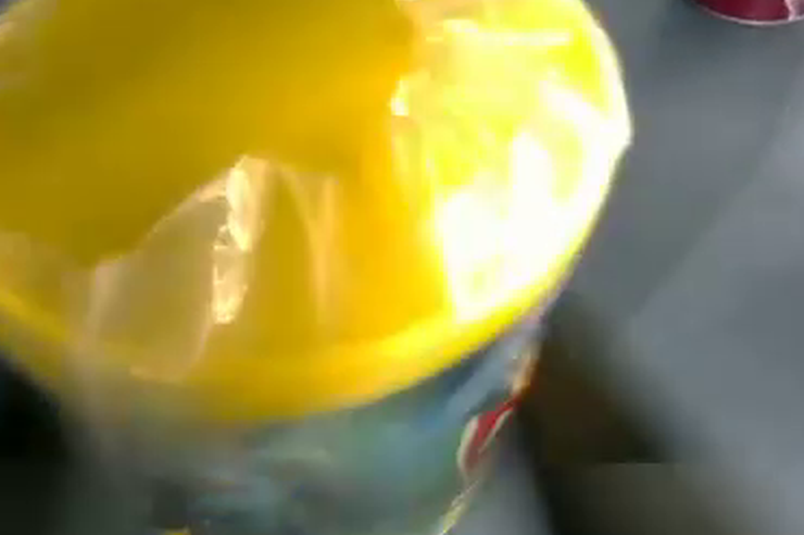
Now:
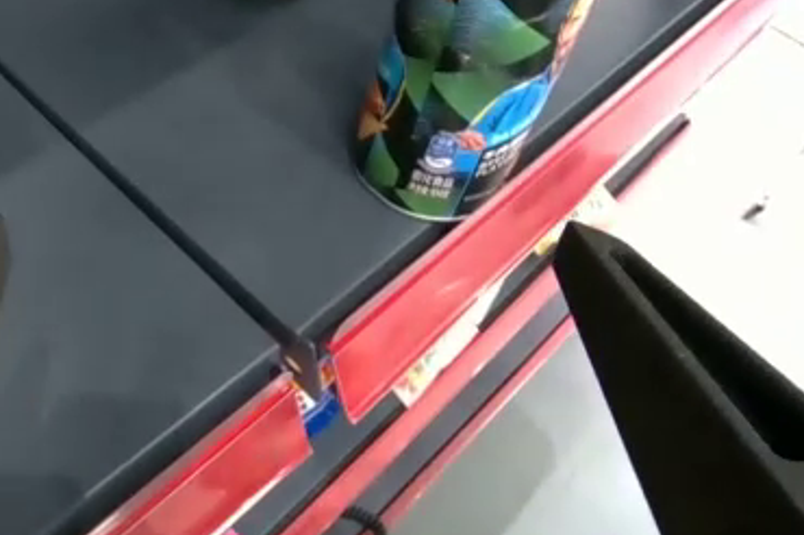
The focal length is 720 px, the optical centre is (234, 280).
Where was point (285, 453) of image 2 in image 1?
out of view
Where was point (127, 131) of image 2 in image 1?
out of view
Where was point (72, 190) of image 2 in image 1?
out of view
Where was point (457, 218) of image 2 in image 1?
out of view
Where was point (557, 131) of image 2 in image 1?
out of view
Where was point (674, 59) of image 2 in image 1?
out of view
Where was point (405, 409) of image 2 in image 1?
out of view
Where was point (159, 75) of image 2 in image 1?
out of view
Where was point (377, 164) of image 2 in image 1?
out of view
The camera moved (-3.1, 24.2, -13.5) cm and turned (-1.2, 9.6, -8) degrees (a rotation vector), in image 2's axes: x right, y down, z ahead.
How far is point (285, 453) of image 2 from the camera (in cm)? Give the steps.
Match in image 1: out of view, so can't triangulate
Estimated depth ≈ 26.7 cm
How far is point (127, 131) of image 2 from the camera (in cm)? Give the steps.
Match in image 1: out of view, so can't triangulate
Estimated depth ≈ 31.9 cm
